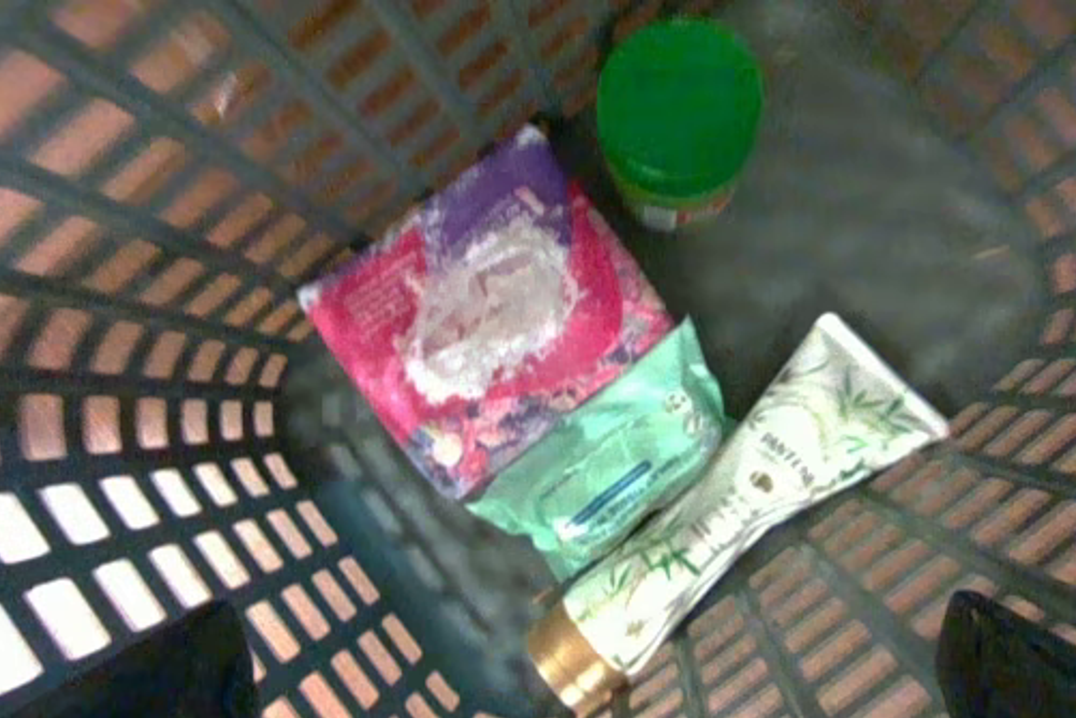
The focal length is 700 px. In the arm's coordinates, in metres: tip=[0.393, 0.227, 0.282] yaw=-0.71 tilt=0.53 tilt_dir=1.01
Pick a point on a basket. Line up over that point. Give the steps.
Basket: at (170, 149)
Going straight down, the gripper lands at: (638, 495)
Error right in the image ≈ -0.140 m
Error up in the image ≈ 0.113 m
Image right, in the arm's axes = (cos(yaw), sin(yaw)) = (cos(-0.71), sin(-0.71)) = (0.758, -0.652)
Image up, in the arm's axes = (-sin(yaw), cos(yaw)) = (0.652, 0.758)
Move = error right × image right + error up × image up = -0.140 × (0.758, -0.652) + 0.113 × (0.652, 0.758) = (-0.032, 0.177) m
New position = tip + move = (0.393, 0.227) + (-0.032, 0.177) = (0.361, 0.404) m
Length of the move = √((-0.032)² + 0.177²) = 0.180 m
Lined up before the move (within 0.02 m)? 0.180 ≥ 0.02, so no
